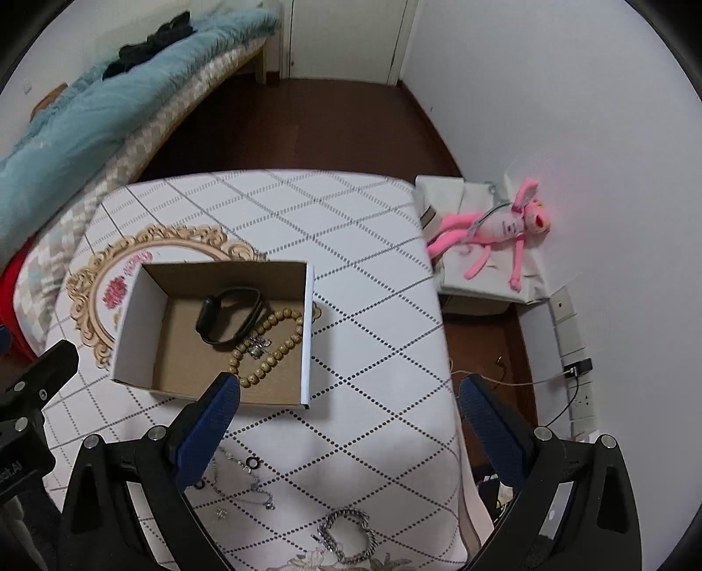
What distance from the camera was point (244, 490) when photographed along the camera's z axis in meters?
0.196

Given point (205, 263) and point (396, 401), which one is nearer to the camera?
point (205, 263)

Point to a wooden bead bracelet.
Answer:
[272, 346]

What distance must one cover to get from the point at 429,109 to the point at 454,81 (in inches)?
13.63

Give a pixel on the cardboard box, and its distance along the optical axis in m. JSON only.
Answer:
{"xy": [130, 324], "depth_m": 0.193}

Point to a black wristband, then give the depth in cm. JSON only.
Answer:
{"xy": [230, 315], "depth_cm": 27.1}

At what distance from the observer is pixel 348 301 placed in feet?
0.977

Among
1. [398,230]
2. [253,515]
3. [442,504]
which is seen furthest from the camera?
[398,230]

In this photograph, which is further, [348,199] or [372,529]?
[348,199]

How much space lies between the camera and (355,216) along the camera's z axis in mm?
355

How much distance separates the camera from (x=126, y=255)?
0.286m

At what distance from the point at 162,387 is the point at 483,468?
0.777 meters

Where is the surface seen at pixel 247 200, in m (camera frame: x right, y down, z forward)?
(-0.144, -0.140, 0.348)

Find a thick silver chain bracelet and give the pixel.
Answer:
(347,533)

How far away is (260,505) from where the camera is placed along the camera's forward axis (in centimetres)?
19.2

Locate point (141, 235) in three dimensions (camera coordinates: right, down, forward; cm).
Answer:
(-30.4, -9.2, 30.2)

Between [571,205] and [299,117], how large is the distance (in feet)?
4.508

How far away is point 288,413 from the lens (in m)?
0.238

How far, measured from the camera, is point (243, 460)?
210mm

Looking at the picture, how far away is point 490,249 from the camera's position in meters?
0.713

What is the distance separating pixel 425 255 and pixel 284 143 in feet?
3.622
